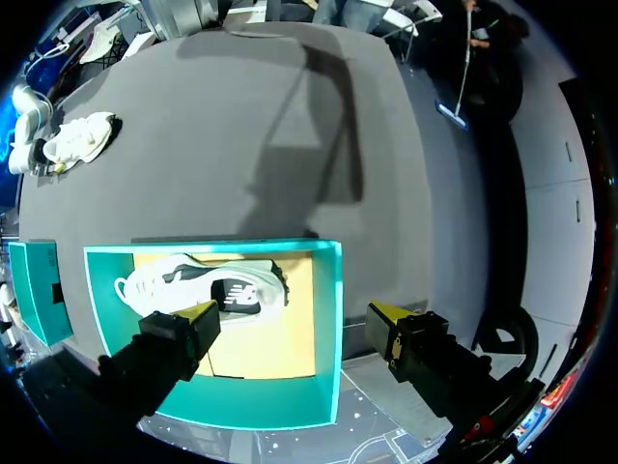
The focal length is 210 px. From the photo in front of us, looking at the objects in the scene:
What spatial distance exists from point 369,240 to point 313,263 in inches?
4.62

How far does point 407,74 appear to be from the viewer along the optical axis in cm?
40.1

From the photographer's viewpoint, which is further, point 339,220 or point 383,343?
point 339,220

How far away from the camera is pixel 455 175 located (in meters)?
0.414

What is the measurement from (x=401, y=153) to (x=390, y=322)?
0.413 m

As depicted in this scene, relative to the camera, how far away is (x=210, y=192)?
333mm

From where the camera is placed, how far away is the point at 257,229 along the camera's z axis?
0.344 m

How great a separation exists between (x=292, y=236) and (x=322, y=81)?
0.345 metres

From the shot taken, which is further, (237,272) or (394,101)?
(394,101)

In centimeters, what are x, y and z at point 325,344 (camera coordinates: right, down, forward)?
(3.4, 16.6, 26.7)

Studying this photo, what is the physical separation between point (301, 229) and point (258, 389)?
32.1 centimetres

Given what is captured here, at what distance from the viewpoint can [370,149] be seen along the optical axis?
0.376m

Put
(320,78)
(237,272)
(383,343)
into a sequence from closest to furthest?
(383,343), (237,272), (320,78)

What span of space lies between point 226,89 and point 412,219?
485mm

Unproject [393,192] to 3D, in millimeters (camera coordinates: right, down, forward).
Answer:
(185, -78, 382)

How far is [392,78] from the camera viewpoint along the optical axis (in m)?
0.391

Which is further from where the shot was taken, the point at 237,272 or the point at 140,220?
the point at 140,220

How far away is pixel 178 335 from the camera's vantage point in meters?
0.061

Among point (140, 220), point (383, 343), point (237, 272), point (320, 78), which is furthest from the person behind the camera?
point (320, 78)

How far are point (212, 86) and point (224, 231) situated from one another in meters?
0.321

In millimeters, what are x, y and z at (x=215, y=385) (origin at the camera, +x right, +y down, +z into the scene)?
(-171, 303, 291)

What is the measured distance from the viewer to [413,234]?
1.275 feet

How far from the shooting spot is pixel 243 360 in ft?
1.080
